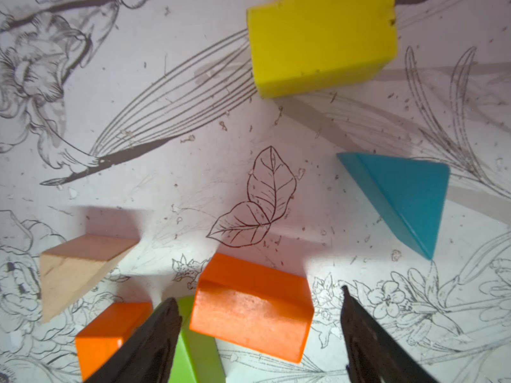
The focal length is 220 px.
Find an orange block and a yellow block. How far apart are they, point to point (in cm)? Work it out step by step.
Orange block: at (253, 308), depth ≈ 10.8 cm
Yellow block: at (318, 43), depth ≈ 9.2 cm
Offset in the image plane ≈ 11.7 cm
Depth offset = 10.8 - 9.2 = 1.6 cm
Straight-line distance = √(offset in the image plane² + depth offset²) = √(11.7² + 1.6²) = 11.8 cm
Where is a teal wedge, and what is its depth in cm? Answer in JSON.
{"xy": [401, 195], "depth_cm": 9.5}
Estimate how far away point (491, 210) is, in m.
0.119
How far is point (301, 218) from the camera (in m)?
0.130
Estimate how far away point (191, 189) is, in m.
0.135
